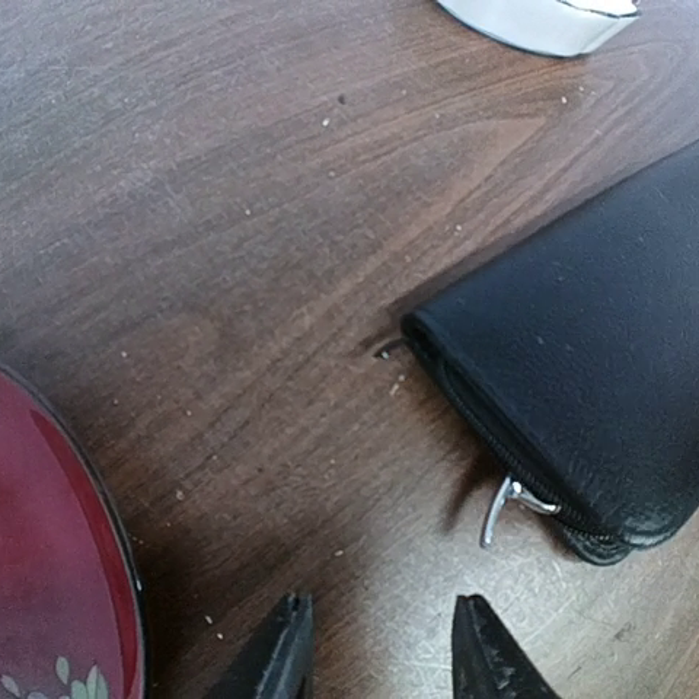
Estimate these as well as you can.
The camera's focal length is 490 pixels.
### Should the operator aim the camera further right or left to push the flat black zip case at (628, 351) out of the frame sooner?
A: right B: left
B

### To move the flat black zip case at (628, 351) toward the frame edge it is already nearest, should the wrist yaw right or left?
A: right B: left
B

### Does hugging the left side of the frame give more or less clearance from the red flowered plate at (2, 554) than hugging the right side?
A: more B: less
B

